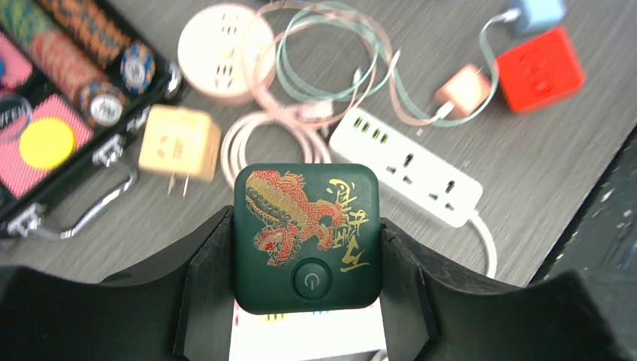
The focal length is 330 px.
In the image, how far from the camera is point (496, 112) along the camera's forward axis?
1.213 ft

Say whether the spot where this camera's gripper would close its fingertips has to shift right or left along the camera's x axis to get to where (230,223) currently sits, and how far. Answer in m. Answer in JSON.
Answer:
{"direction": "left", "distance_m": 0.030}

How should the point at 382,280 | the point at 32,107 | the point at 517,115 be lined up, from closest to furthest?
1. the point at 382,280
2. the point at 32,107
3. the point at 517,115

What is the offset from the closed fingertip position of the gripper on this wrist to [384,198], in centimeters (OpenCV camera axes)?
(7.5, 0.0, 20.0)

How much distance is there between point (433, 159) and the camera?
32.7 cm

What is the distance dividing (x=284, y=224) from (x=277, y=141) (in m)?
0.242

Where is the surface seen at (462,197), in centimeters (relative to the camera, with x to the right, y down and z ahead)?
(14.3, 1.6, 32.2)

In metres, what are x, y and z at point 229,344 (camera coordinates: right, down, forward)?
(-0.031, 0.056, 0.111)

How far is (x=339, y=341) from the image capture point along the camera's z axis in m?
0.297

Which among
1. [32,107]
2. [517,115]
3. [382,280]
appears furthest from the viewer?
[517,115]

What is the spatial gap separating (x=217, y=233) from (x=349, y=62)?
310 mm

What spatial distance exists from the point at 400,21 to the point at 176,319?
15.78 inches

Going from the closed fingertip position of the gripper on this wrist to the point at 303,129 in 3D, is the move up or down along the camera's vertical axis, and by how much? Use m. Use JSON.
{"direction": "up", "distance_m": 0.071}

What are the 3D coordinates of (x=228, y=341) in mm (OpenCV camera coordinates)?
(-31, 55, 111)

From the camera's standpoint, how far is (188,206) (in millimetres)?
337

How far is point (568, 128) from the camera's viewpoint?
37.1 cm

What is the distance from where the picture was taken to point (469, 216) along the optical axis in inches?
12.56

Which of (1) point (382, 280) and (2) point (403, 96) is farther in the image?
(2) point (403, 96)

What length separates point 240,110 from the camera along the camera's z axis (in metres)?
0.354

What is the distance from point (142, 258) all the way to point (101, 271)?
0.041 m

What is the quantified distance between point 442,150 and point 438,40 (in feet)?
0.431

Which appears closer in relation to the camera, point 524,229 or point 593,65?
point 524,229

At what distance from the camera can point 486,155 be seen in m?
0.361

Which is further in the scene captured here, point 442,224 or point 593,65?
point 593,65

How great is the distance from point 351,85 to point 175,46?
7.98 inches

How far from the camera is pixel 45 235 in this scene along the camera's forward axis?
30.7 cm

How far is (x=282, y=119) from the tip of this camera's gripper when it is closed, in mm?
206
